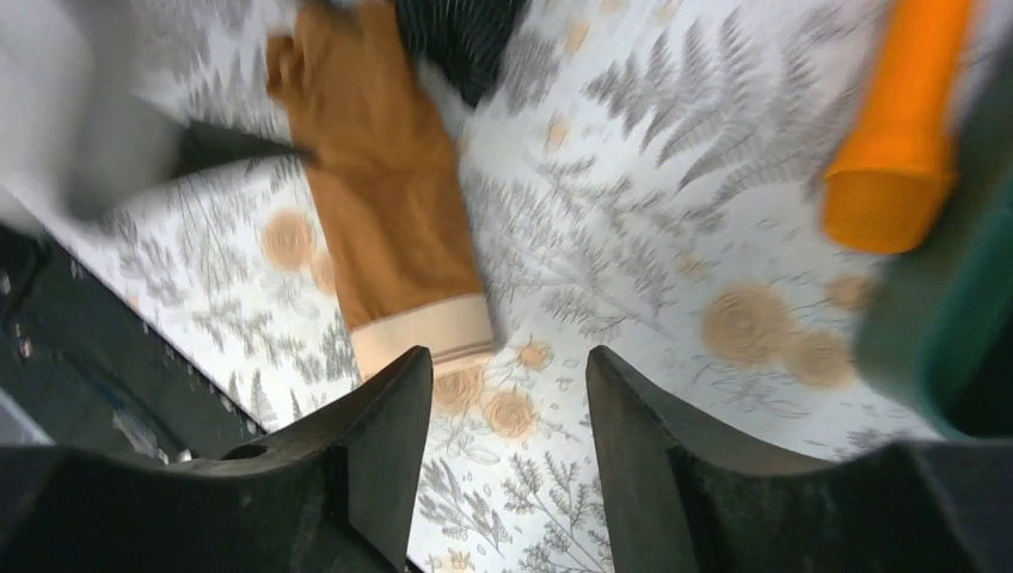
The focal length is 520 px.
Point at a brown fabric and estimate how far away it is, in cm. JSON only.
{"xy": [363, 118], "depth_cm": 30.2}
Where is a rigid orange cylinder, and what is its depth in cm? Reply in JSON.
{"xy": [891, 170], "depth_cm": 22.4}
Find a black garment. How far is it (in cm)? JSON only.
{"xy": [455, 30], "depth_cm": 29.9}
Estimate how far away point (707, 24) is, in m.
0.288
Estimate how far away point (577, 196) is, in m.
0.303
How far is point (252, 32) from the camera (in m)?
0.358
